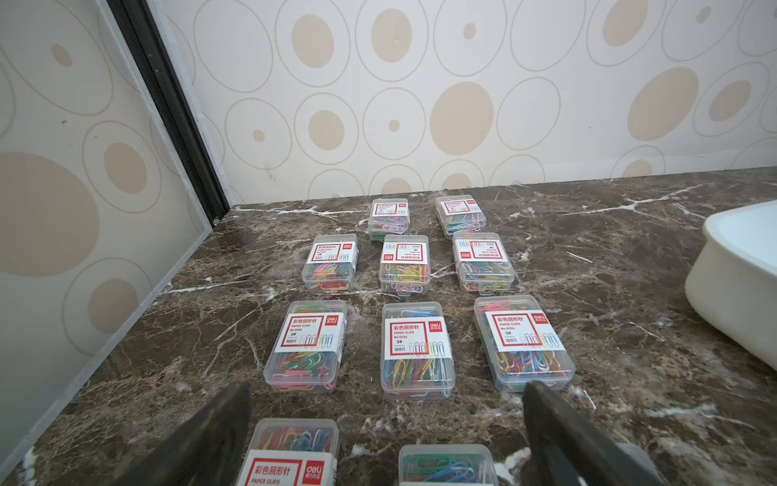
Operator check: the label located at (522, 329) left or right of TCP?
It's right for the label located at (522, 329).
What's the along-axis gap between the gripper tips and the label located at (522, 329)?
It's 9.4 centimeters.
